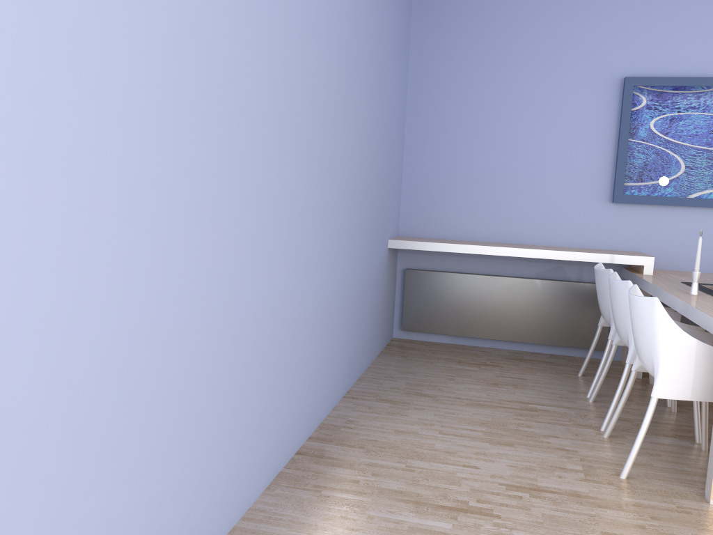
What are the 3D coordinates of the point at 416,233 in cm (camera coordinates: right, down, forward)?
(48, -28, 498)

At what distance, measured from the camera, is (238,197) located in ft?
6.44

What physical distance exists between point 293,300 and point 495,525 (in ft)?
3.77

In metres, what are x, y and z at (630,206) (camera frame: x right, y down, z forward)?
(2.04, -0.45, 4.59)

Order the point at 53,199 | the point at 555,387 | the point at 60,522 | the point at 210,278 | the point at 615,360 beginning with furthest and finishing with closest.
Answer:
the point at 615,360 → the point at 555,387 → the point at 210,278 → the point at 60,522 → the point at 53,199

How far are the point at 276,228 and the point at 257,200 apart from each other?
215mm

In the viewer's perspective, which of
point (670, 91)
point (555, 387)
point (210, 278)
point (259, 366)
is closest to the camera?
point (210, 278)

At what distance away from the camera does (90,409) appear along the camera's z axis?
1.32 meters

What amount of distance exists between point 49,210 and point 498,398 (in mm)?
3009

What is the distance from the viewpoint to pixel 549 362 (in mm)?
4556

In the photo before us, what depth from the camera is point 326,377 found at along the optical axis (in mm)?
3158

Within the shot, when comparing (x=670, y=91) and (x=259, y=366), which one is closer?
(x=259, y=366)

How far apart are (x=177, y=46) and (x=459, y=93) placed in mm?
3568

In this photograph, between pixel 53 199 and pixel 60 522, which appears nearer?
pixel 53 199

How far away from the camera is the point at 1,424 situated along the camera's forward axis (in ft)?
3.54

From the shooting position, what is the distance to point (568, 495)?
2478 mm

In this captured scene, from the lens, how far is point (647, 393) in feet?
12.8

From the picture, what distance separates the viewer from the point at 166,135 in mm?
1528

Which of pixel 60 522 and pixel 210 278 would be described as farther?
pixel 210 278

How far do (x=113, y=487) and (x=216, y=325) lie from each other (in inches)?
23.0

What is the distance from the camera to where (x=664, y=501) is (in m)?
2.47

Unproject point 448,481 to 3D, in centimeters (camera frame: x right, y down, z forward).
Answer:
(38, 88, 255)

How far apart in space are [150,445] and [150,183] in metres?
0.66
